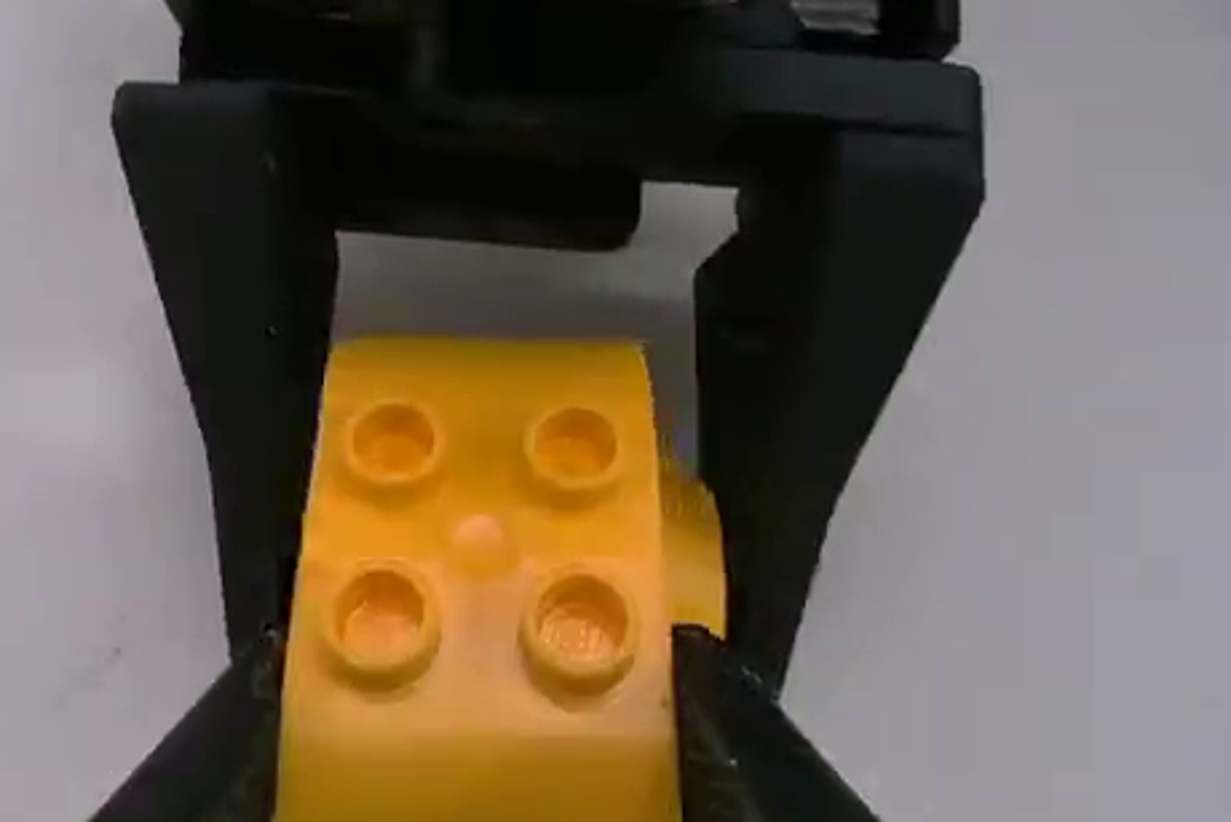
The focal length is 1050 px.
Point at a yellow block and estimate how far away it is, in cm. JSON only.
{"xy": [480, 756], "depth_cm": 8.1}
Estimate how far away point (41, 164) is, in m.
0.218
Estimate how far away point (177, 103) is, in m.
0.119
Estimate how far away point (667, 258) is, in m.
0.208
